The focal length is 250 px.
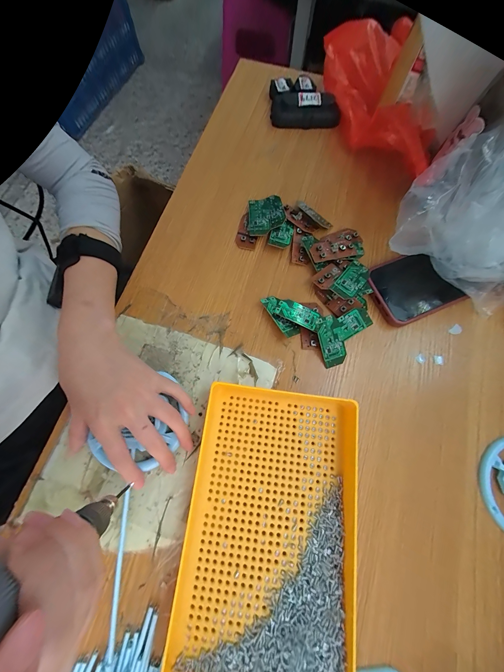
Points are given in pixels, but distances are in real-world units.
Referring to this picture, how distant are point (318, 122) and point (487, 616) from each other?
2.097ft

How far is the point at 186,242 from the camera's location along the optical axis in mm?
345

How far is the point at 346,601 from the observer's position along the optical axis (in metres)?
0.211

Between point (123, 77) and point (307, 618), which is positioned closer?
point (307, 618)

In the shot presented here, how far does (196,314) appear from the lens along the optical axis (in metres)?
0.309

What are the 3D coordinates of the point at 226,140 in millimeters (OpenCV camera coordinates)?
(-42, -320, 403)

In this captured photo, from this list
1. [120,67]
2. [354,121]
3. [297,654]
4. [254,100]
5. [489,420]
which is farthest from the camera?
[120,67]

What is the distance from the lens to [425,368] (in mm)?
299

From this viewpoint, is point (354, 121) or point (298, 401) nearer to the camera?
point (298, 401)

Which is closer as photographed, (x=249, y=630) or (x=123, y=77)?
(x=249, y=630)

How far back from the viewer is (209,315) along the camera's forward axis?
308 millimetres

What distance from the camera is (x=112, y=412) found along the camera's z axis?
21.8 centimetres

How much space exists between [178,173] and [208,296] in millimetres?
1388

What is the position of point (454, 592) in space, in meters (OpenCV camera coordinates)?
(0.197, 0.249, 0.240)

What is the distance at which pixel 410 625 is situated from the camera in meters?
0.231

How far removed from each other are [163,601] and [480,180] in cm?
52.6

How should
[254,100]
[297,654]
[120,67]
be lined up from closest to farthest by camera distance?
1. [297,654]
2. [254,100]
3. [120,67]

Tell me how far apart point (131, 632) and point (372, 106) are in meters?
0.706

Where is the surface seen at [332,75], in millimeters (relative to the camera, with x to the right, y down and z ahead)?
(128, -414, 392)

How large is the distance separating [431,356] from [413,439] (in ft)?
0.335

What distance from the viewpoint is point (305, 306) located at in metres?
0.310

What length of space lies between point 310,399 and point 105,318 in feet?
0.743

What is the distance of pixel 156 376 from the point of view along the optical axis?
25.0cm
